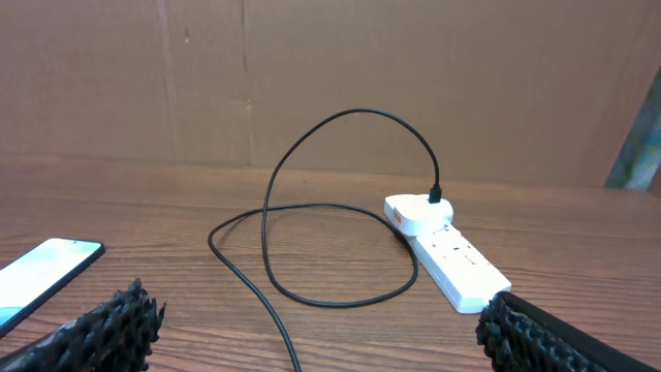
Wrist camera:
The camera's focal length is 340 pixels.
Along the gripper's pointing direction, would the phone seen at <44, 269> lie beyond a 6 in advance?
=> Yes
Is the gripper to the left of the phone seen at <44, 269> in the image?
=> No
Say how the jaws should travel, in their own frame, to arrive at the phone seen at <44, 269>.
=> 11.9 in left / 6.2 in down / 8.3 in forward
